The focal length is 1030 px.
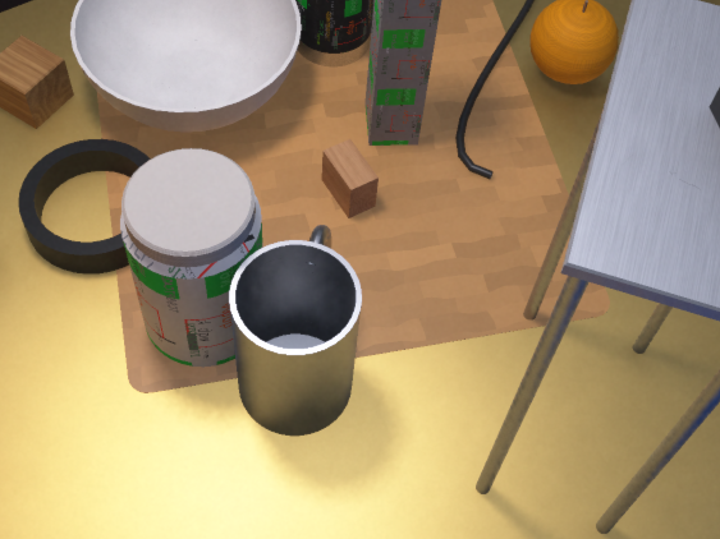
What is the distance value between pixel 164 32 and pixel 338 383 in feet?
1.14

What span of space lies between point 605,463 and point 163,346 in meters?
0.29

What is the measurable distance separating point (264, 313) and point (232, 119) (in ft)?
0.52

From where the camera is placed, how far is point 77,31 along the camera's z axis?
2.387 ft

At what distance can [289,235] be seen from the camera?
0.72m

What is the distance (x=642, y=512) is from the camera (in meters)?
0.63

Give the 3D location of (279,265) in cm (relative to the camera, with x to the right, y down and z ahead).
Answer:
(-4.7, -0.3, 59.7)

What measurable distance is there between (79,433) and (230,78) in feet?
0.98

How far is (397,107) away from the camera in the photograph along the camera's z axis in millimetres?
727

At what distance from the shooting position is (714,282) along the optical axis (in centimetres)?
38.4

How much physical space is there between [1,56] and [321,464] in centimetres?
37.1

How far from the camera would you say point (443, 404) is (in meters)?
0.66

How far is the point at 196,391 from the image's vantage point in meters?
0.65

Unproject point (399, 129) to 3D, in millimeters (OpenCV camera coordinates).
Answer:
(29, -102, 748)

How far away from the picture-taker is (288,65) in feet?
2.36

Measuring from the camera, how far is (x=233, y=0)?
2.600 ft

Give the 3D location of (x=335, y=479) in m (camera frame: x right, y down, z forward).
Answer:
(-0.015, 0.128, 0.628)

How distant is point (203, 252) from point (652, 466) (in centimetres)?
25.8
